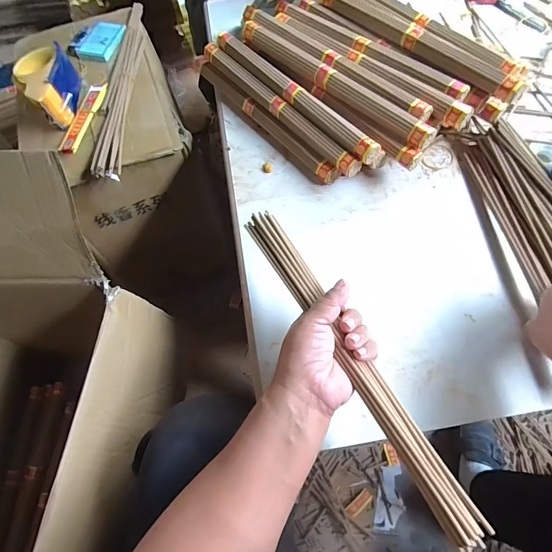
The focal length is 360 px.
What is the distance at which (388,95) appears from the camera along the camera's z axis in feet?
1.496

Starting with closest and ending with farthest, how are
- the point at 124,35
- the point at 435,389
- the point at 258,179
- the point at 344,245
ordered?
the point at 435,389 < the point at 344,245 < the point at 258,179 < the point at 124,35

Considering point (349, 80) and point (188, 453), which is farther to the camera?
point (349, 80)

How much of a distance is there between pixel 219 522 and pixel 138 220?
0.563m

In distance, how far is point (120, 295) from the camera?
0.454m

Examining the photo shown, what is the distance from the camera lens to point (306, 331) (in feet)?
0.984

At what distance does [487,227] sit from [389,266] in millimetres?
132

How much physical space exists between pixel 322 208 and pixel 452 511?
335 mm

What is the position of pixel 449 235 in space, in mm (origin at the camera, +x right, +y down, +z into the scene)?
(212, -50, 445)

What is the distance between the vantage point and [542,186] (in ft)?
1.425

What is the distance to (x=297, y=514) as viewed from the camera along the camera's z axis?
2.234 ft

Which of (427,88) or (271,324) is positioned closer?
(271,324)

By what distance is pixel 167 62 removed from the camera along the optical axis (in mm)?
1174

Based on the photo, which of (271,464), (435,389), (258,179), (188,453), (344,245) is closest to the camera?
(271,464)

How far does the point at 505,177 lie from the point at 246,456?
1.442 feet

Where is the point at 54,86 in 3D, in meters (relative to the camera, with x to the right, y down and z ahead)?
(-0.342, -0.293, 0.563)

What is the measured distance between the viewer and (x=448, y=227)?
17.71 inches

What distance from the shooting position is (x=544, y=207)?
42.7 centimetres

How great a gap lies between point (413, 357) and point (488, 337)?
83 mm

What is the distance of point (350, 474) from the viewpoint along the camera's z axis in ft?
2.320

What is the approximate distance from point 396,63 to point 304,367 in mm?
418

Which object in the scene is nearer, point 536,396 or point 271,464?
point 271,464

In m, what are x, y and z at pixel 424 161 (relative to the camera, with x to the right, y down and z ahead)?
(0.201, -0.155, 0.492)
